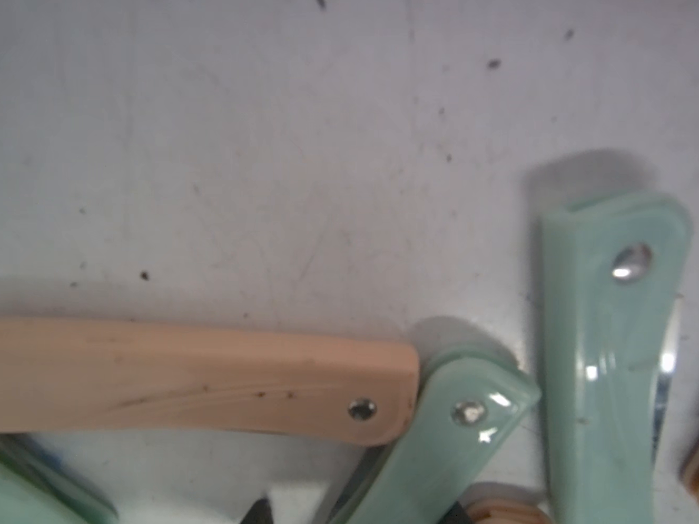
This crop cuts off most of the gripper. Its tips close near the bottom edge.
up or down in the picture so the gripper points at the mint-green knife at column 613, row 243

up

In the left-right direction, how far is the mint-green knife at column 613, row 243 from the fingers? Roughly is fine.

2 inches right

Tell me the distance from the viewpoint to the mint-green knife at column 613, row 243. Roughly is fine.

2 inches

